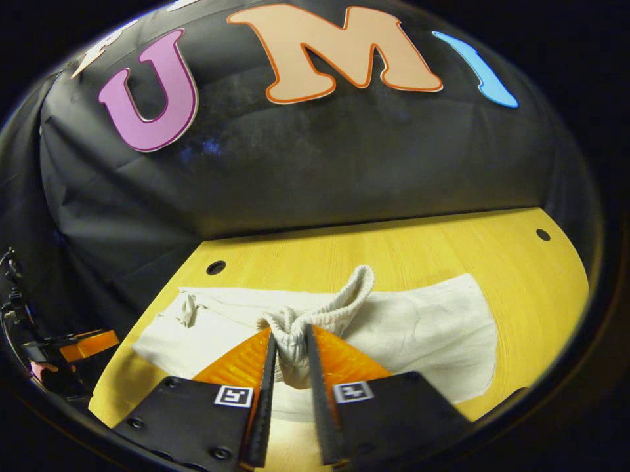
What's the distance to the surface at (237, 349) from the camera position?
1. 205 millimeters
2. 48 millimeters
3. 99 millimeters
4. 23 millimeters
3. 99 millimeters

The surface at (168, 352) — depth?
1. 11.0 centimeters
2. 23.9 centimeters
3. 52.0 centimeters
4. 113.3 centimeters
2. 23.9 centimeters

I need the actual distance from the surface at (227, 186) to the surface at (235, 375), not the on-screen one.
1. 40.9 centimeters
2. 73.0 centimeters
1. 40.9 centimeters

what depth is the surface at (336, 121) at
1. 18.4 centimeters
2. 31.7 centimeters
2. 31.7 centimeters

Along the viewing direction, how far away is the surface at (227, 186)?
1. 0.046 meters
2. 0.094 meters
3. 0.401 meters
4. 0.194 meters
3. 0.401 meters

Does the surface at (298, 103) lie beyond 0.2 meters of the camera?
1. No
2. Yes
2. Yes

